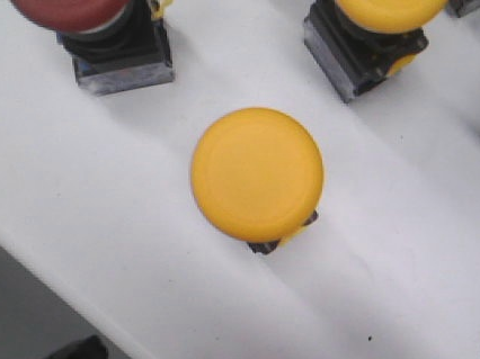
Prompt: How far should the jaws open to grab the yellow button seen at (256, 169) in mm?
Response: approx. 37 millimeters

